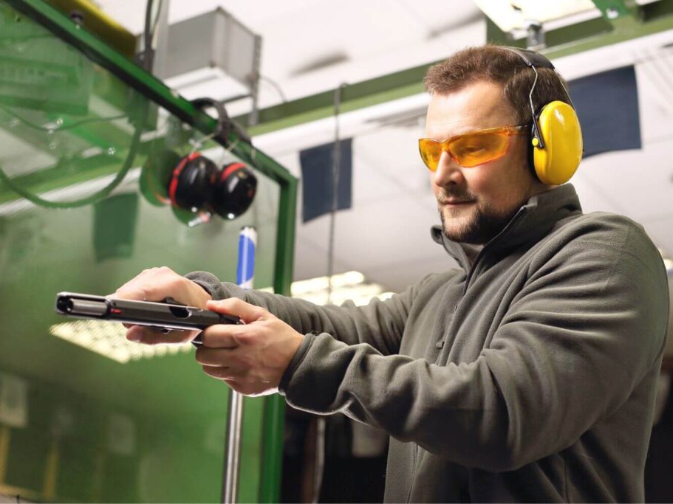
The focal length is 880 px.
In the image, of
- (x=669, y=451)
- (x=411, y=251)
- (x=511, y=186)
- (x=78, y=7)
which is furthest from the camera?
(x=669, y=451)

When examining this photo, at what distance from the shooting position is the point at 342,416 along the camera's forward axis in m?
4.45

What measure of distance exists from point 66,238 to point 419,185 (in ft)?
7.95

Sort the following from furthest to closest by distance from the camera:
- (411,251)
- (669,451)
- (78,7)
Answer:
(669,451), (411,251), (78,7)

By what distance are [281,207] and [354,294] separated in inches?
113

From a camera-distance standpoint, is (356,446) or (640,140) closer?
(640,140)

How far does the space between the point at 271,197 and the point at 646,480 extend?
4508mm

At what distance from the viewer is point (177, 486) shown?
2.12 meters

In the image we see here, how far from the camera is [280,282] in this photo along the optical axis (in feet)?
8.44

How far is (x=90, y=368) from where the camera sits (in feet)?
6.39

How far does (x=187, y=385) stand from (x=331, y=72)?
68.2 inches

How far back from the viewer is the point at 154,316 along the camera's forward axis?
45.5 inches

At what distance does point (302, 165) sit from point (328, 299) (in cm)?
68

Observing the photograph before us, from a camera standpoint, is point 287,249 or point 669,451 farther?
point 669,451

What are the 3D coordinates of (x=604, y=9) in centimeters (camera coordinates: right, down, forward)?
(76, -69, 250)

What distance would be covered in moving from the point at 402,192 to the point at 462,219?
111 inches

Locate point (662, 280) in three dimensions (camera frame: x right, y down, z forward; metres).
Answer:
(0.47, 0.04, 1.29)

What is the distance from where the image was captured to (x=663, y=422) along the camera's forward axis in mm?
6288

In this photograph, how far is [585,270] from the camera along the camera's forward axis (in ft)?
3.96

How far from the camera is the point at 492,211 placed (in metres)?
1.44

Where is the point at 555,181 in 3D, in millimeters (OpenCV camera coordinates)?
(356, -114, 1442)

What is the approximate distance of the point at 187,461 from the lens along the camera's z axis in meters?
2.17

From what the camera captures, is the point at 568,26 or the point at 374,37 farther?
the point at 374,37
